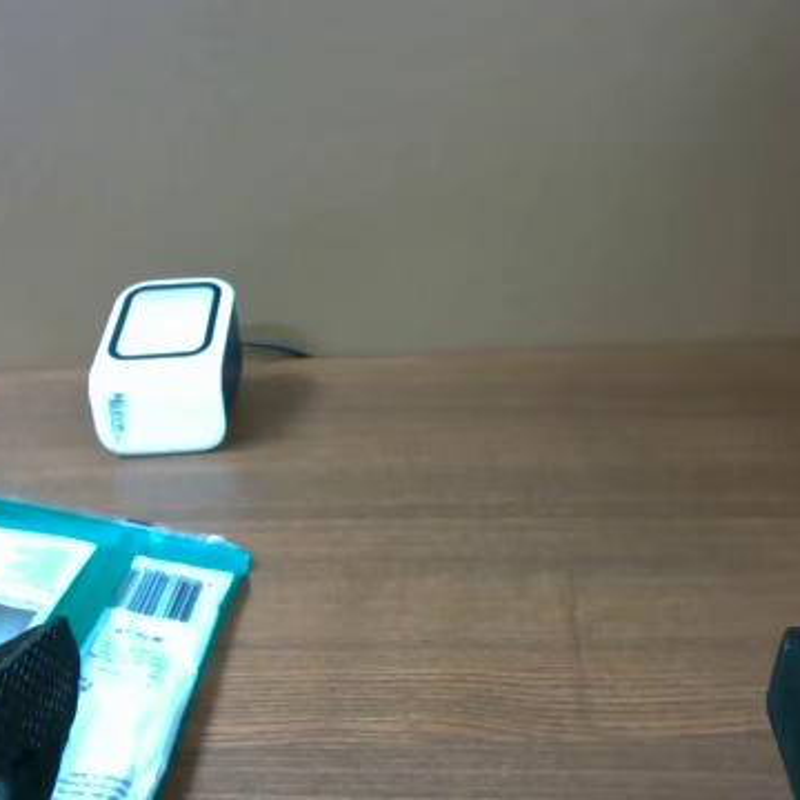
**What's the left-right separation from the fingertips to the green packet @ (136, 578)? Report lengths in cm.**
For the green packet @ (136, 578): 13.9 centimeters left.

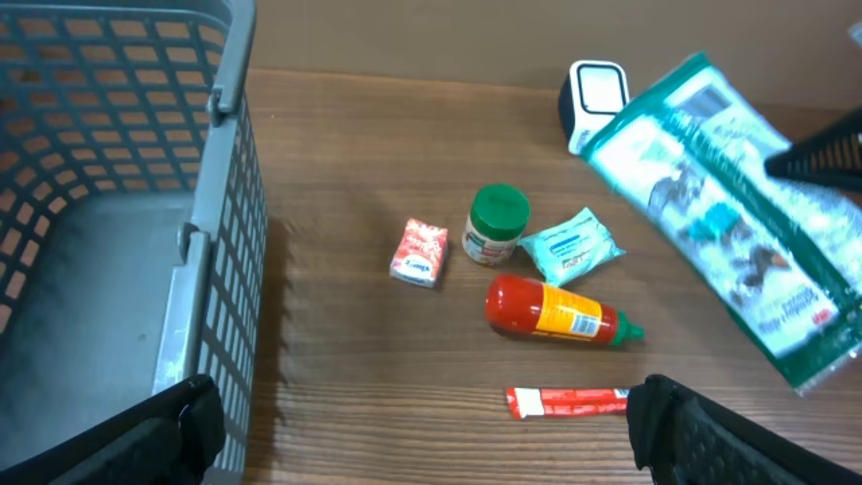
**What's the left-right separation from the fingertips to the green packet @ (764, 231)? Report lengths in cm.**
For the green packet @ (764, 231): 27.8 centimeters right.

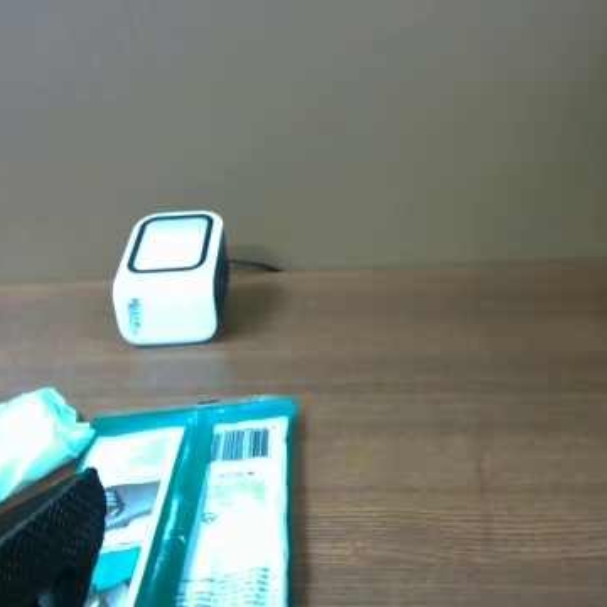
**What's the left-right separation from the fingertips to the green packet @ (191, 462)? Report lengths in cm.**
For the green packet @ (191, 462): 10.8 centimeters left.

